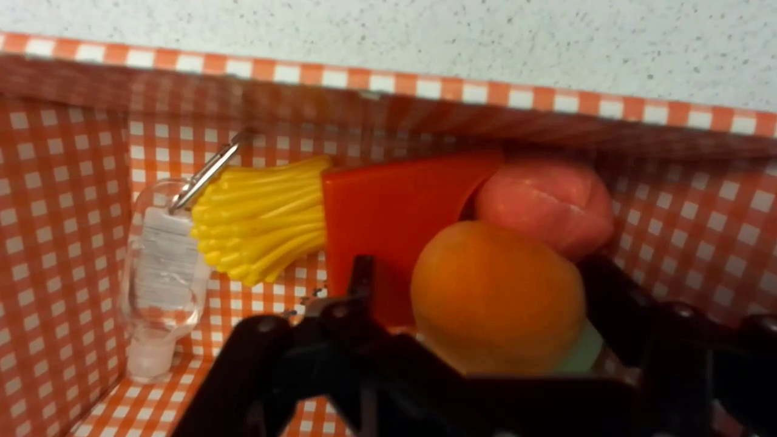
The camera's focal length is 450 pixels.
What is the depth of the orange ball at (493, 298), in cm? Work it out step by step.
True size ≈ 5.6 cm
Edge pixels: (410, 298), (584, 298)
Apparent size = 584 − 410 = 174 px
Depth = focal length × true size ÷ apparent size = 450 × 5.6 ÷ 174 = 14.5 cm
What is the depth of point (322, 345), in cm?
11.3
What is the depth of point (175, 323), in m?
0.217
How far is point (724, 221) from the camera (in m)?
0.142
